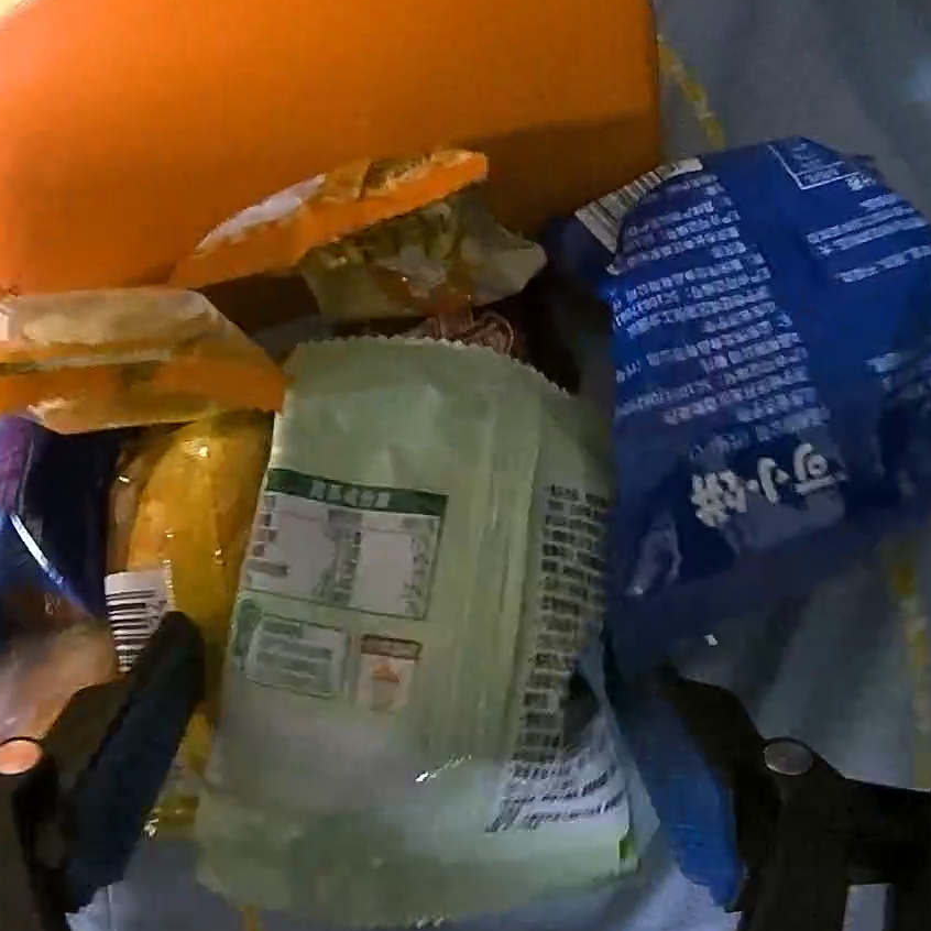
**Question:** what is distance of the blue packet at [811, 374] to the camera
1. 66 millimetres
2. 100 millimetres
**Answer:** 2.

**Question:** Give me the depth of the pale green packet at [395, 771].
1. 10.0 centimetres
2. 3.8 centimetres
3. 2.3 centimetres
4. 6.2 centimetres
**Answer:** 1.

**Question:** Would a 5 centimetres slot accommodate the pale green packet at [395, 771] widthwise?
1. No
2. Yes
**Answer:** 1.

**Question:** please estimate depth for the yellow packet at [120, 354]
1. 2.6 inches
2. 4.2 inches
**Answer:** 2.

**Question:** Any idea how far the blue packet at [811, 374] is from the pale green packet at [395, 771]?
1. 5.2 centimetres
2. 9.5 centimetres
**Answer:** 2.

